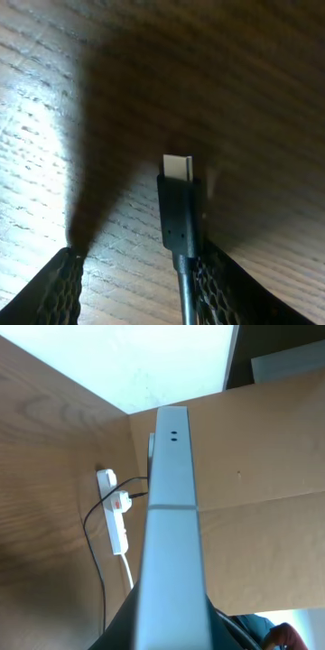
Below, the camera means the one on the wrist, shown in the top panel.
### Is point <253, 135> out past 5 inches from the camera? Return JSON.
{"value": false}

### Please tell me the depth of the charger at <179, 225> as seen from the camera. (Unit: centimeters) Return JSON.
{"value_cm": 8.7}

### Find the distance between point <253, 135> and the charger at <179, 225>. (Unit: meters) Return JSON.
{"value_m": 0.032}

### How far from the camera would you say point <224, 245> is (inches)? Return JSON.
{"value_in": 3.9}

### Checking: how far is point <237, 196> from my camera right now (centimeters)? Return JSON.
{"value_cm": 8.9}

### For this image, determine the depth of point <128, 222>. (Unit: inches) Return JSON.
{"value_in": 3.6}

